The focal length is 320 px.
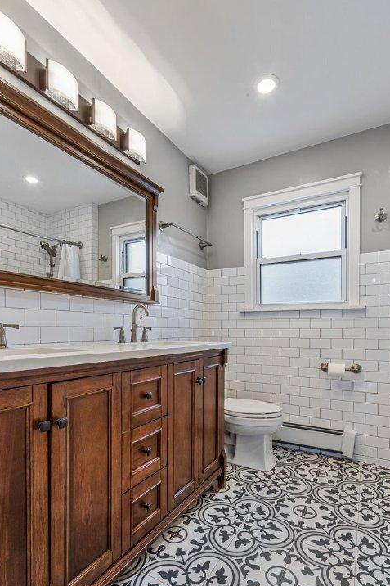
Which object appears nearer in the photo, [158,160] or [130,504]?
[130,504]

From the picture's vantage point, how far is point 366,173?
246 cm

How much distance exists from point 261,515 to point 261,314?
1536mm

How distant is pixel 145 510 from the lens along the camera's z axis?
1332 mm

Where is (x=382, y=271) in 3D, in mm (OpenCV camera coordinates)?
(1404, -161, 2361)

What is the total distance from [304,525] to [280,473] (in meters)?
0.56

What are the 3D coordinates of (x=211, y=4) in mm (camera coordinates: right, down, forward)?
(78, -1372, 1540)

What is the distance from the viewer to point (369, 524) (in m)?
1.61

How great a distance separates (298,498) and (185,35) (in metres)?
2.67

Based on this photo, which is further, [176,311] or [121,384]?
[176,311]

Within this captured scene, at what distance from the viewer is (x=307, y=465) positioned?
7.52 ft

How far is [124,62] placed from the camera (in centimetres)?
185

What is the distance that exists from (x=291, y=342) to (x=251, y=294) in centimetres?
55

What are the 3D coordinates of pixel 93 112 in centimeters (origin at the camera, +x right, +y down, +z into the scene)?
(-56, -100, 178)

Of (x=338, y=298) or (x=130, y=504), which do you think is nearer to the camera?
(x=130, y=504)

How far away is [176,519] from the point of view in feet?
5.22

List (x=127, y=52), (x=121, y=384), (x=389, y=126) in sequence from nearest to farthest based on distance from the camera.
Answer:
(x=121, y=384) → (x=127, y=52) → (x=389, y=126)

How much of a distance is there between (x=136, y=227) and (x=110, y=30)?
103 centimetres

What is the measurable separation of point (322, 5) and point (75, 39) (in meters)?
1.24

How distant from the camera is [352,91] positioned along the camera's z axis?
2093 millimetres

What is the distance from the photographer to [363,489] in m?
1.95

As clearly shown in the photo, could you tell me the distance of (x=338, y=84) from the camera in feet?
6.69

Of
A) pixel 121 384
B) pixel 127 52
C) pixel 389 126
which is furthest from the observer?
pixel 389 126
